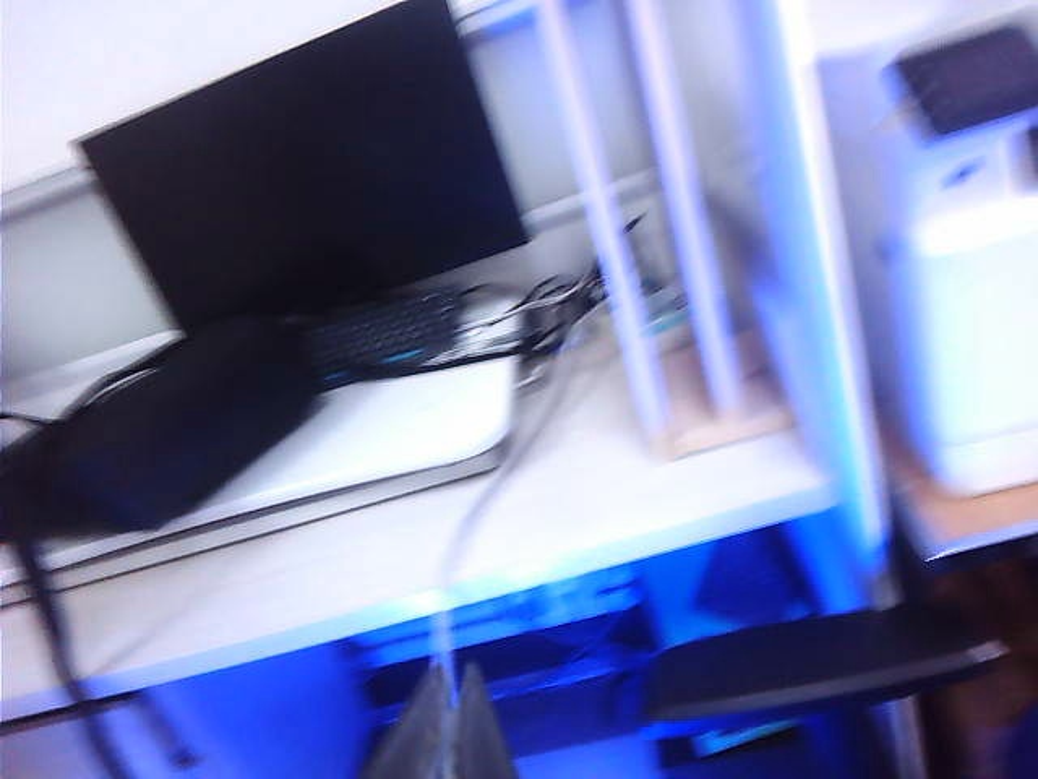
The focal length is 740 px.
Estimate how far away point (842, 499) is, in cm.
59.0
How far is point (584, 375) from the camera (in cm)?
91.9
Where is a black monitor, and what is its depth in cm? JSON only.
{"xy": [326, 177], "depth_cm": 99.4}
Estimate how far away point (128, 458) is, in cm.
74.6
